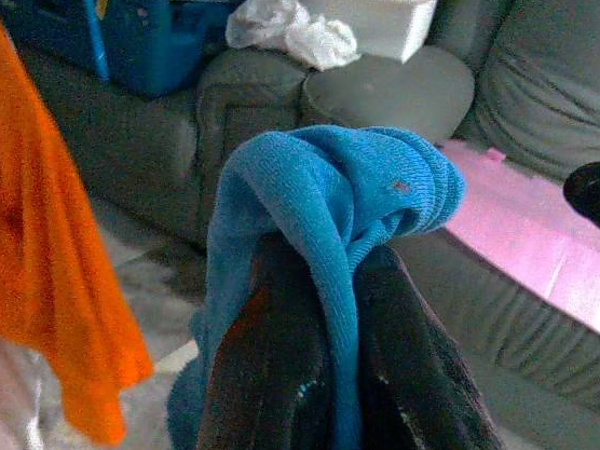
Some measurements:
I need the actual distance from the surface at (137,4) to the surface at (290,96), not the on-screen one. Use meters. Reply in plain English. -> Roughly 0.326m in a straight line.
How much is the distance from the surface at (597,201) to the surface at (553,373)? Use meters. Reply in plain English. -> 0.683m or so.
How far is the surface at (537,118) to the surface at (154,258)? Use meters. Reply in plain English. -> Looks like 1.001m.
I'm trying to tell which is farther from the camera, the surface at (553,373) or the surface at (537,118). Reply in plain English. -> It's the surface at (537,118).
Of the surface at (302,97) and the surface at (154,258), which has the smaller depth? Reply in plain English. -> The surface at (302,97) is closer.
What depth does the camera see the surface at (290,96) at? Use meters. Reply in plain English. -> Close to 0.811m.
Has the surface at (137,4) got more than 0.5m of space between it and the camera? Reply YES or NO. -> YES
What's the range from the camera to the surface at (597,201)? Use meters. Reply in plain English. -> 0.160m.
